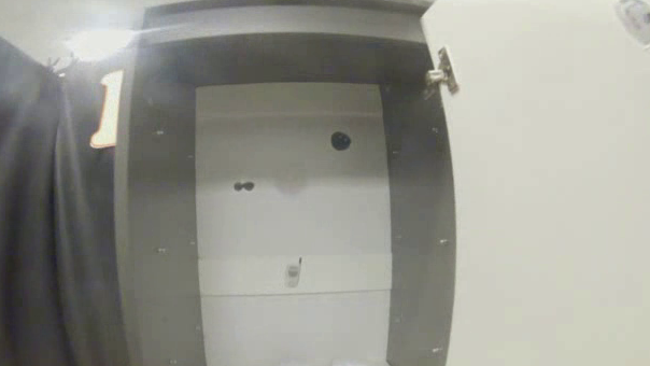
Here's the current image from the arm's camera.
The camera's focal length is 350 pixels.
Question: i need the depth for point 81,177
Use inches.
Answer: Approximately 35.1 in.

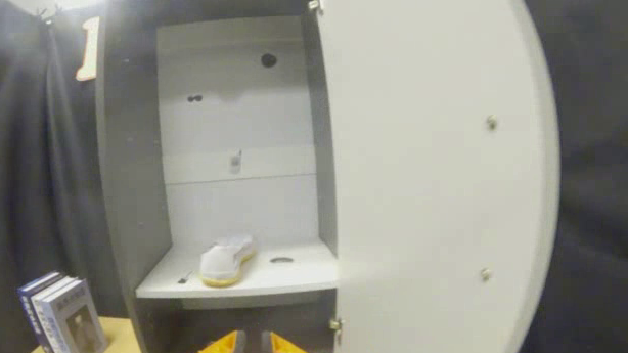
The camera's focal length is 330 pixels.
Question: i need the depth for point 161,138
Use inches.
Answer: Approximately 9.9 in.

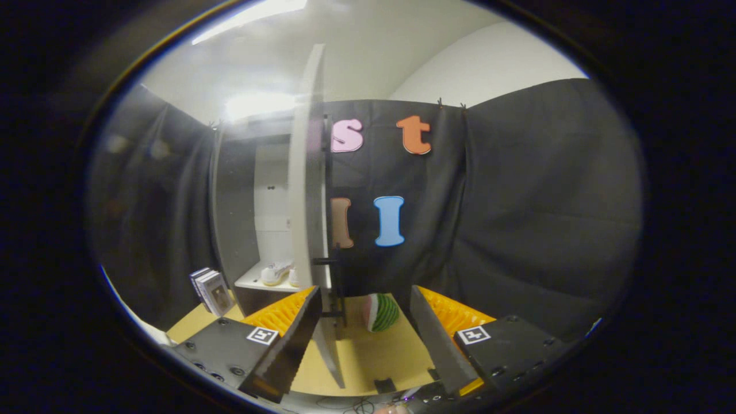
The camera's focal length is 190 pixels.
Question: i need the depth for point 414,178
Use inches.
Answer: Approximately 40.0 in.

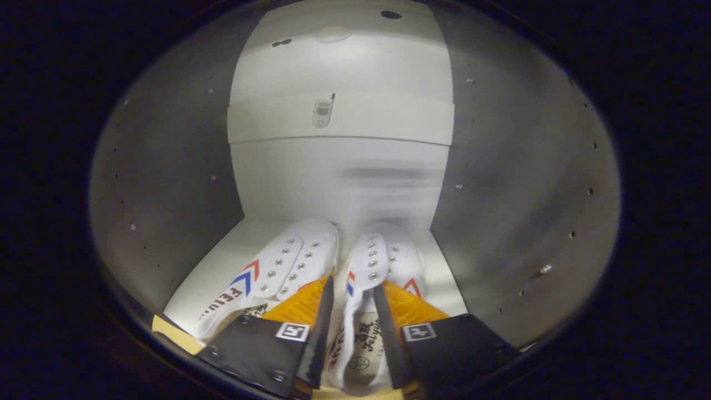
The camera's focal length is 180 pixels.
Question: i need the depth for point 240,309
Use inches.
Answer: Approximately 4.1 in.

